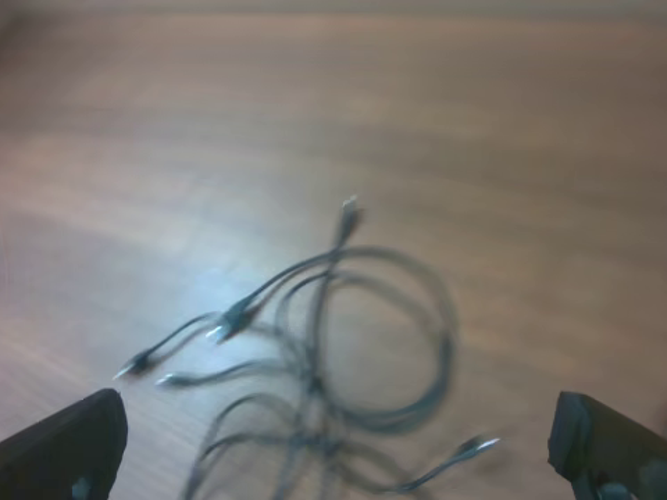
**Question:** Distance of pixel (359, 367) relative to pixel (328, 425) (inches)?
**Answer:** I get 1.9 inches.

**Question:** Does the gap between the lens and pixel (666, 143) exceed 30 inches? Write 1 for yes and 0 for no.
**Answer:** 0

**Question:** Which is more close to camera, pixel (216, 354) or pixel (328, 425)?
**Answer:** That would be pixel (328, 425).

